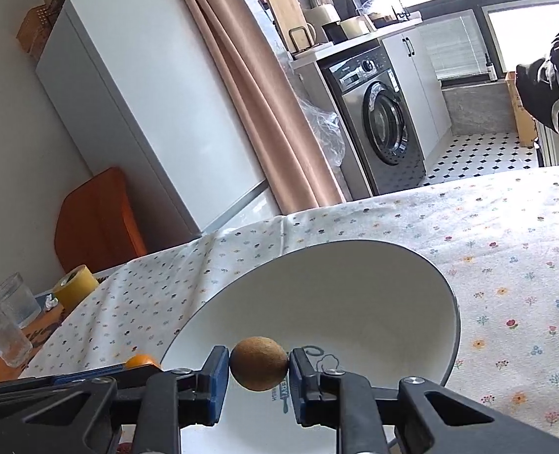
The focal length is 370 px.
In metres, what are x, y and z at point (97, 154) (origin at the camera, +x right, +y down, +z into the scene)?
(-0.649, -0.278, 1.201)

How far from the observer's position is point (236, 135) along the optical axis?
1.184m

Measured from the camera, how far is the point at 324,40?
5.934 ft

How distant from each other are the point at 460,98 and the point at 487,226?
96.80 inches

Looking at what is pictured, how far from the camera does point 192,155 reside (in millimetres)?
1070

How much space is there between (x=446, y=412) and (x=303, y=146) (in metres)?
1.259

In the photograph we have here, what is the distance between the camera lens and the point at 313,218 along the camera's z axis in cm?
44.8

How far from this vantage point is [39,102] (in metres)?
1.174

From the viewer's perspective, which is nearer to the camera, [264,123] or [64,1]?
[64,1]

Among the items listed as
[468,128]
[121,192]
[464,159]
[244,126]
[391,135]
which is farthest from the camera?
[468,128]

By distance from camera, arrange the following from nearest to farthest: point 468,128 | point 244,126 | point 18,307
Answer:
point 18,307 < point 244,126 < point 468,128

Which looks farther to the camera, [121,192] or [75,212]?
[75,212]

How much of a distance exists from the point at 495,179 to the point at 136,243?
0.986m

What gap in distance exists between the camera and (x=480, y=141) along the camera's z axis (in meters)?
2.204

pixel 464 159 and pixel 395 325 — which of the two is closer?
pixel 395 325

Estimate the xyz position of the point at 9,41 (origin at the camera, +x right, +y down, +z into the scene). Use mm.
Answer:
(-1069, -800, 1050)

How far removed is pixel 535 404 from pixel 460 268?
5.18 inches

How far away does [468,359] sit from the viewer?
187 mm

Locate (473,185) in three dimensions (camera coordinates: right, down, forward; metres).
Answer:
(0.209, -0.049, 0.356)

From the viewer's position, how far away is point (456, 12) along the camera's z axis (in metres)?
2.005

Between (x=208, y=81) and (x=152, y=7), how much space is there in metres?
0.319

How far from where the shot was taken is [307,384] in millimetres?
95

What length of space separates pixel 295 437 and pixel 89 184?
1.271m
